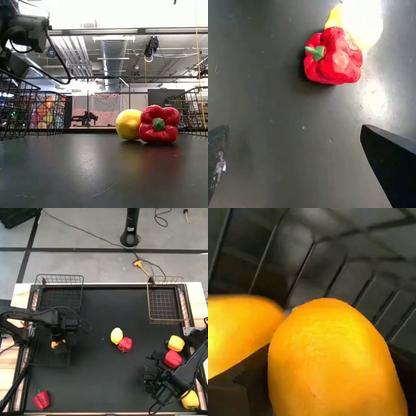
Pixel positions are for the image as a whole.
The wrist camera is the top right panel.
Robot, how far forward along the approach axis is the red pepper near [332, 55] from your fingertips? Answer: 5.0 inches.
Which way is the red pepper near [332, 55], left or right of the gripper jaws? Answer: Right.
